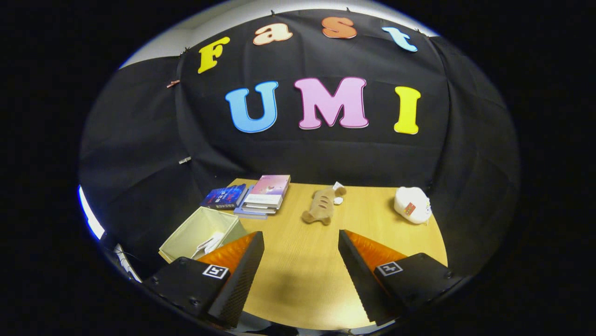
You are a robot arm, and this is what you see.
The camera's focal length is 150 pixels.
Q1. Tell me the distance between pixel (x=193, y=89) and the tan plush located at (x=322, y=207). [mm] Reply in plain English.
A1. Just about 1258 mm.

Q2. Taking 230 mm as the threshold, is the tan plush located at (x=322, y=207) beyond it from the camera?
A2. Yep

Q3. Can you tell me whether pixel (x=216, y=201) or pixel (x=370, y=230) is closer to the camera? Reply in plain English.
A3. That would be pixel (x=370, y=230).

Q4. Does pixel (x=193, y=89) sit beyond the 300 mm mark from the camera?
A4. Yep

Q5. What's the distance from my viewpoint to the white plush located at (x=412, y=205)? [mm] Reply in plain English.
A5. Looks like 443 mm.

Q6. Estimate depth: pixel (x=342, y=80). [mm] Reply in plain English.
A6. Estimated at 582 mm.

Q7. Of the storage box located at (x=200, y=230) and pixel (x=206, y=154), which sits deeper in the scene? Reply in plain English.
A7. Pixel (x=206, y=154) is deeper.

